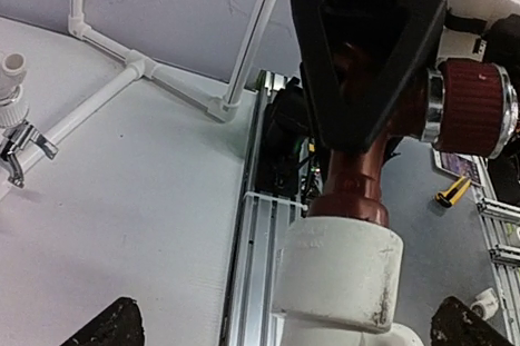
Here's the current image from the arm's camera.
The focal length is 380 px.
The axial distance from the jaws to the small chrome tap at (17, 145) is 8.8 inches.
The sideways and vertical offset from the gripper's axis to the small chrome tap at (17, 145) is 11.4 inches left and 2.8 inches down.
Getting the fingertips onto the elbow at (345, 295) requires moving 0.5 inches right, 0.3 inches up and 0.0 inches forward.
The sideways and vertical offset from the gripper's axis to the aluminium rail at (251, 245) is 2.3 inches left and 11.3 inches down.
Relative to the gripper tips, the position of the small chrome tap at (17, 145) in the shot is higher.
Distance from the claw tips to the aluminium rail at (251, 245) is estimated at 17.5 inches.
